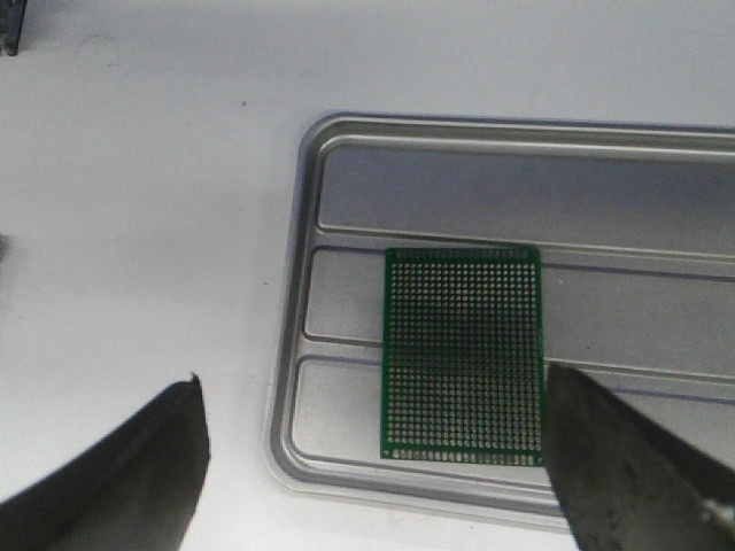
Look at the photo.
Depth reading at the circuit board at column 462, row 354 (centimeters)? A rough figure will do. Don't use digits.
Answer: Twenty-two centimetres
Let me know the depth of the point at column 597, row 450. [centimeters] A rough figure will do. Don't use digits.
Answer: Nine centimetres
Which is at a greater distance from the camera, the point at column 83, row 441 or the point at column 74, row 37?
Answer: The point at column 74, row 37
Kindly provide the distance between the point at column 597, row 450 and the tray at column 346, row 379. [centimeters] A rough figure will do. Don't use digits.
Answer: Fourteen centimetres
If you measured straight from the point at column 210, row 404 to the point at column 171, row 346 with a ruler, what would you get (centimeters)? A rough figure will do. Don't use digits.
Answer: Three centimetres
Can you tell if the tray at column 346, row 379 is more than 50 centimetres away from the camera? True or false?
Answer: False
